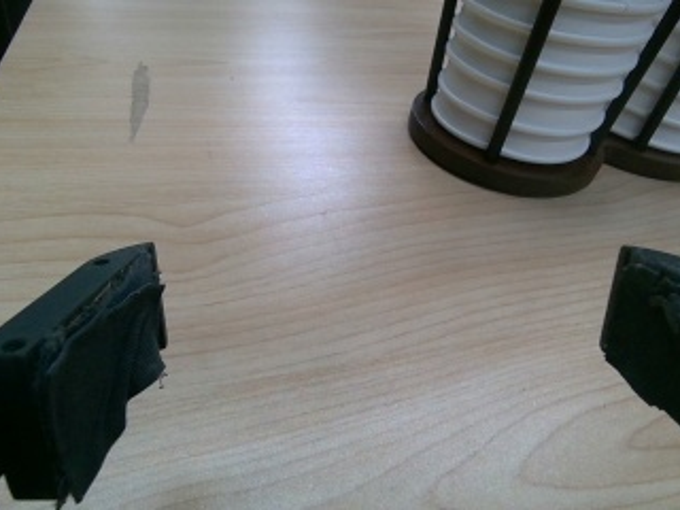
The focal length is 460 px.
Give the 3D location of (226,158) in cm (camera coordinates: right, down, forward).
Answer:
(-5.5, -4.6, 22.1)

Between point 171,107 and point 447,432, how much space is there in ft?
0.702

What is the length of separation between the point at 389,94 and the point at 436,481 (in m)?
0.241

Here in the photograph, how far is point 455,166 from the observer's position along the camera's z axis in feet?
0.762

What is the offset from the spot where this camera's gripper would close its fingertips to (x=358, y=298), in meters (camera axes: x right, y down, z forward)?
(-0.002, 0.008, 0.053)

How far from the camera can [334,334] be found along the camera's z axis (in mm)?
154

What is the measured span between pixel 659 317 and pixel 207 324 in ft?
0.399

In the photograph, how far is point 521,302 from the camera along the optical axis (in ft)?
0.577

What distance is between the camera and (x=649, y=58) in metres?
0.214

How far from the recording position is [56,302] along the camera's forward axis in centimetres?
6.7

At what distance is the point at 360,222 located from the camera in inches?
7.82

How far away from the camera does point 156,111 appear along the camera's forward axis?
24.4 centimetres

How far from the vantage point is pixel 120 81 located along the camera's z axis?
0.263 m

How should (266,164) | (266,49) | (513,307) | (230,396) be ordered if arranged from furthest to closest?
1. (266,49)
2. (266,164)
3. (513,307)
4. (230,396)

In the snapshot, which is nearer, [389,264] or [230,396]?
[230,396]

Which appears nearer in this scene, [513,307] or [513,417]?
[513,417]

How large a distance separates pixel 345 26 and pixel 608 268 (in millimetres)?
296

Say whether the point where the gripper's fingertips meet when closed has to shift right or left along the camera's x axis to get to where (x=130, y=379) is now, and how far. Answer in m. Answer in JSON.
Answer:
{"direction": "left", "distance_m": 0.044}

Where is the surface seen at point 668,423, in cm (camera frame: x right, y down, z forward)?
(10.3, 5.3, 14.5)

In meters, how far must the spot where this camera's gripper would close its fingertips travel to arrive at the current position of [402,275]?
0.066

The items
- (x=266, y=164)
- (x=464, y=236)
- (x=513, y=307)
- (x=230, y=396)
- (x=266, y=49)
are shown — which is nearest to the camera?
(x=230, y=396)

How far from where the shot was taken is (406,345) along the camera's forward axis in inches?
6.07

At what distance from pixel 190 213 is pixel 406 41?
27.4 cm

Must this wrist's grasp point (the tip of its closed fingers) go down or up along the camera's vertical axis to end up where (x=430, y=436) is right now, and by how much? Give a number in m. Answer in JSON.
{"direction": "down", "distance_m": 0.044}

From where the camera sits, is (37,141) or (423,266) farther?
(37,141)

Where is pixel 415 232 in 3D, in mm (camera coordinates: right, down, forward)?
(32, -9, 198)

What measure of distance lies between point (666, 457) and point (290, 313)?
12.2cm
